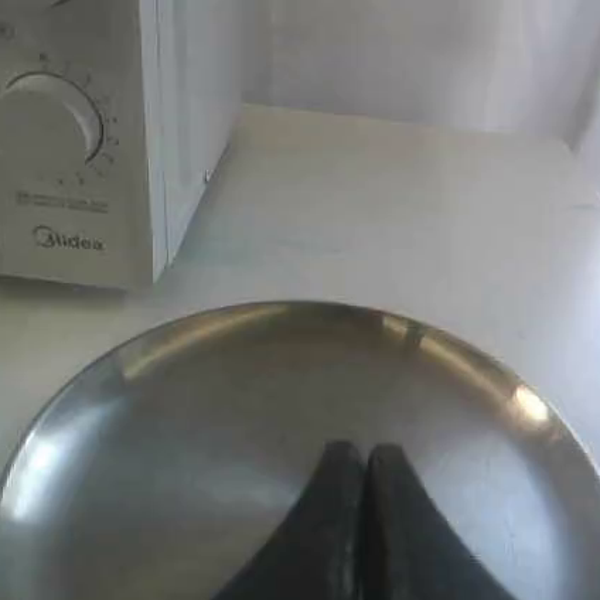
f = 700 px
> With col = int(2 * x / width), which index would the microwave at <50, 135> get, column 1 or column 0?
column 0
> Does the microwave at <50, 135> appear somewhere other than right of the photo's centre?
yes
